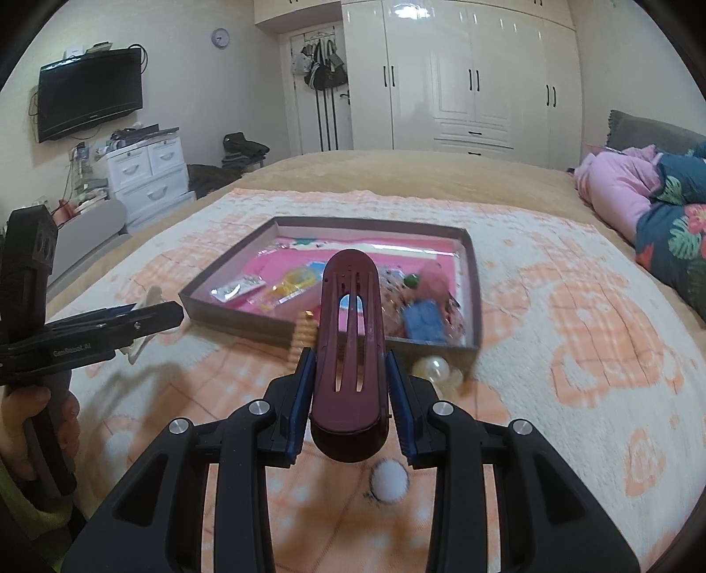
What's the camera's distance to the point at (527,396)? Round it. 17 centimeters
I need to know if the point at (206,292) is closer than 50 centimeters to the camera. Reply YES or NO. YES
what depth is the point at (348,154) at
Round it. 141 centimeters
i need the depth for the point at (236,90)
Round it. 194 centimeters
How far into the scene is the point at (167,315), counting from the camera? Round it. 16 centimeters
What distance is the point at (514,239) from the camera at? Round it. 38 centimeters
